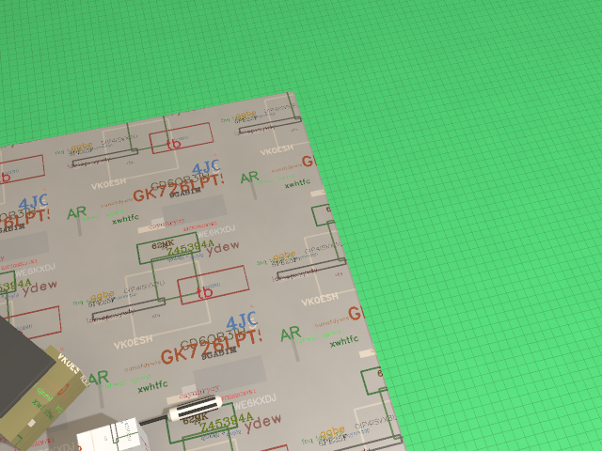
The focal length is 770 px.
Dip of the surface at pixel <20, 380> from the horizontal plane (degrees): 10
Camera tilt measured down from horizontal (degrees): 61
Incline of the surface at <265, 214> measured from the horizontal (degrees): 0
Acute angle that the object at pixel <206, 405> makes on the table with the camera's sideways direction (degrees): 17
